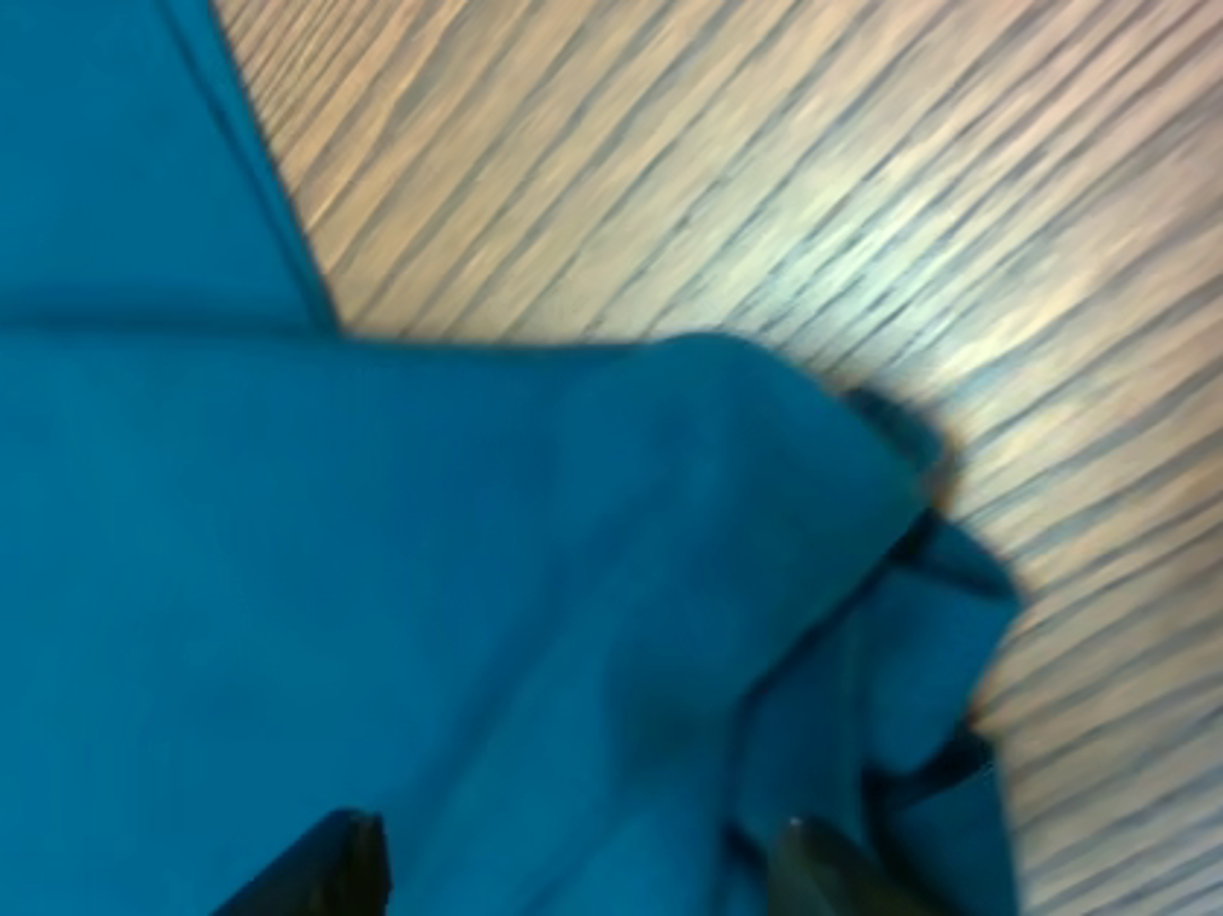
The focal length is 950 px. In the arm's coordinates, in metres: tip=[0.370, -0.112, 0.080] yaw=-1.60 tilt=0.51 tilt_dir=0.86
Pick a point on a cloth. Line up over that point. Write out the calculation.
Cloth: pixel (150, 573)
Where the gripper would land: (753, 669)
Error right in the picture ≈ -0.157 m
Error up in the picture ≈ 0.003 m
Picture right, in the arm's axes = (cos(yaw), sin(yaw)) = (cos(-1.60), sin(-1.60)) = (-0.029, -1.000)
Picture up, in the arm's axes = (-sin(yaw), cos(yaw)) = (1.000, -0.029)
Move = error right × picture right + error up × picture up = -0.157 × (-0.029, -1.000) + 0.003 × (1.000, -0.029) = (0.008, 0.157) m
New position = tip + move = (0.370, -0.112) + (0.008, 0.157) = (0.378, 0.045) m
Distance to move = √(0.008² + 0.157²) = 0.157 m
Lined up before moving (within 0.02 m)? 0.157 ≥ 0.02, so no
